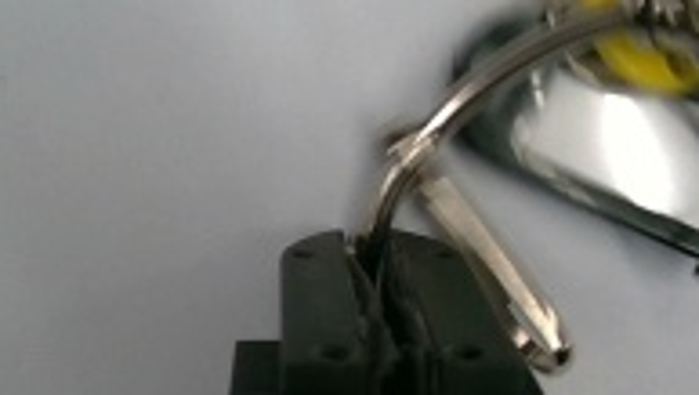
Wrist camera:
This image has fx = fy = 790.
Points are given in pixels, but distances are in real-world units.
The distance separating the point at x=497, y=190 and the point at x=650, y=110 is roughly 0.8in.
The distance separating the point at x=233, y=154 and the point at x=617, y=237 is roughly 2.1in.
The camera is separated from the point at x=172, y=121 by 4.3in.
